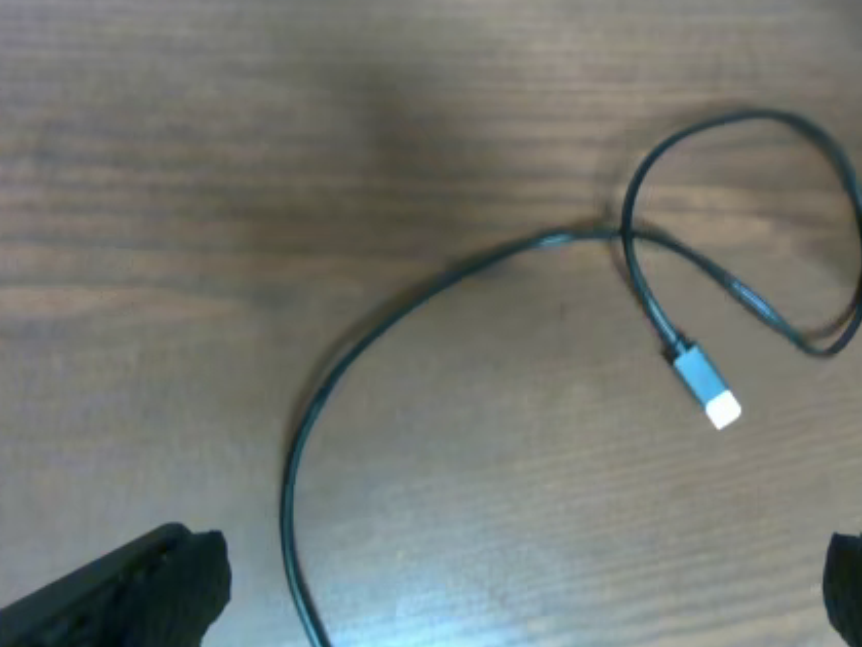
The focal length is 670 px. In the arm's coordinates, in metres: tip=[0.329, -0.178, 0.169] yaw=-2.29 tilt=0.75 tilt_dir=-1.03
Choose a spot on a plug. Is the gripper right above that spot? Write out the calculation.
Plug: pixel (694, 368)
Spot straight below the gripper: (403, 521)
Error right in the image ≈ 0.123 m
Error up in the image ≈ 0.066 m
Image right, in the arm's axes = (cos(yaw), sin(yaw)) = (cos(-2.29), sin(-2.29)) = (-0.659, -0.752)
Image up, in the arm's axes = (-sin(yaw), cos(yaw)) = (0.752, -0.659)
Move = error right × image right + error up × image up = 0.123 × (-0.659, -0.752) + 0.066 × (0.752, -0.659) = (-0.031, -0.136) m
Goal = tip + move = (0.329, -0.178) + (-0.031, -0.136) = (0.298, -0.314) m
Distance to move = √((-0.031)² + (-0.136)²) = 0.139 m
Lined up (within 0.02 m)? 0.139 ≥ 0.02, so no
